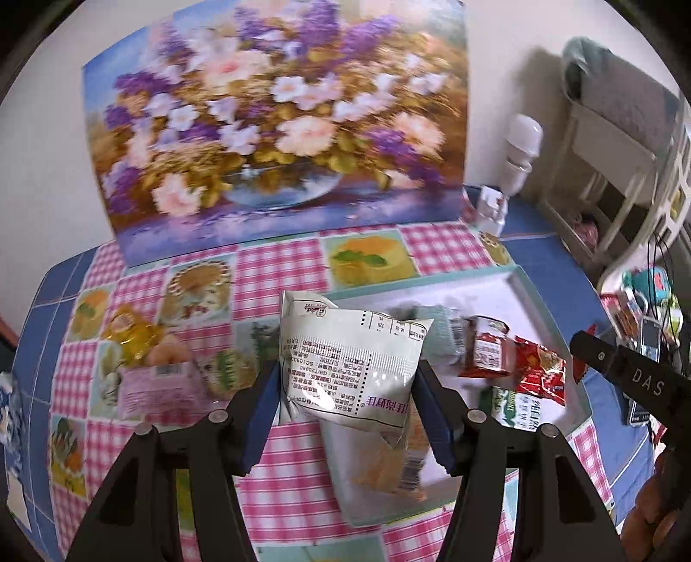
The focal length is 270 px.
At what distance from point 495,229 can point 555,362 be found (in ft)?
0.858

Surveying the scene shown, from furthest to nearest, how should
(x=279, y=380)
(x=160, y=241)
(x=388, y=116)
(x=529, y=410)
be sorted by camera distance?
1. (x=160, y=241)
2. (x=388, y=116)
3. (x=529, y=410)
4. (x=279, y=380)

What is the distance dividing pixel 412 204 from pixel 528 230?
255mm

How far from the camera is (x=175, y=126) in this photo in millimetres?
251

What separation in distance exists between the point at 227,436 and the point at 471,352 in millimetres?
251

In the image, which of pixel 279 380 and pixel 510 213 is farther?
pixel 510 213

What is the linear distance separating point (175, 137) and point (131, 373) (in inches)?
12.04

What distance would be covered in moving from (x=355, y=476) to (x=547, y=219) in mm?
661

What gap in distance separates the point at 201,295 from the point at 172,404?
16.0 centimetres

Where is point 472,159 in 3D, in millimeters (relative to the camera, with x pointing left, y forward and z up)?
(-265, 447, 284)

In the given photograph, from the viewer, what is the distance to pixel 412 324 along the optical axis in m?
0.114

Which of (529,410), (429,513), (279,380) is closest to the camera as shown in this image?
(279,380)

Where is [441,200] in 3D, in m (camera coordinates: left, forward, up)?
(-0.156, 0.387, 0.156)

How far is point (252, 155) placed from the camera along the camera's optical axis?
30.6cm

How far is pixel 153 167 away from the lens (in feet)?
0.910

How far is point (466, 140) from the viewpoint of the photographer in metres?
0.326

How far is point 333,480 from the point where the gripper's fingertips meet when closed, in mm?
129

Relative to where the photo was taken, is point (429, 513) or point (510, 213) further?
point (510, 213)

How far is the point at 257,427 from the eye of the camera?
75 millimetres

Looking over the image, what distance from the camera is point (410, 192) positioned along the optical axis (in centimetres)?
37.3

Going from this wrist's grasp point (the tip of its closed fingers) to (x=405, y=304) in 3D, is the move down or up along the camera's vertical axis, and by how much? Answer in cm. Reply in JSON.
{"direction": "up", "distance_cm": 2.6}

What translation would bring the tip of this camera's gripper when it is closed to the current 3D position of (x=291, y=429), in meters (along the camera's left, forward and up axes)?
(0.051, 0.100, -0.094)

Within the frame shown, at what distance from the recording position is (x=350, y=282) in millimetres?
336

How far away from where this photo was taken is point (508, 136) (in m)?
0.215

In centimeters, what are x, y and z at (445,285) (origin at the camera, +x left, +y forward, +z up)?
(-12.8, 31.7, 1.4)

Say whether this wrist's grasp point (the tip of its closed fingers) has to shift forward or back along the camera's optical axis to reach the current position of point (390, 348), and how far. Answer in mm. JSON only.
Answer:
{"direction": "back", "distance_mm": 21}

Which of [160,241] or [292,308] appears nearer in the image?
[292,308]
